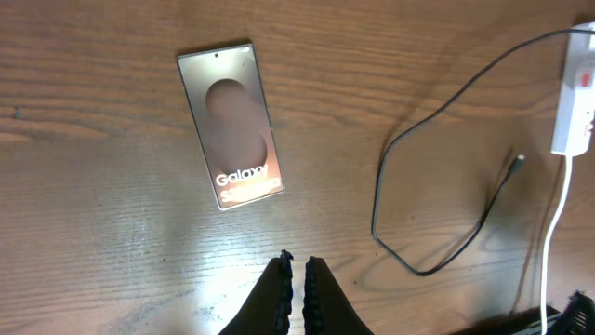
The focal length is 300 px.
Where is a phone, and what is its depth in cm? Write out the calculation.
Pixel: (219, 74)
Endpoints: (213, 49), (256, 199)
Apparent size = sqrt((256 - 213)^2 + (199 - 49)^2) = 156 px
Actual size: about 16.2 cm
Distance = focal length * actual size / apparent size = 300 * 16.2 / 156 = 31.2 cm
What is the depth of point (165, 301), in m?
0.34
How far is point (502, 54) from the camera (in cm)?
43.0
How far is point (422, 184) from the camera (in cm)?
42.9
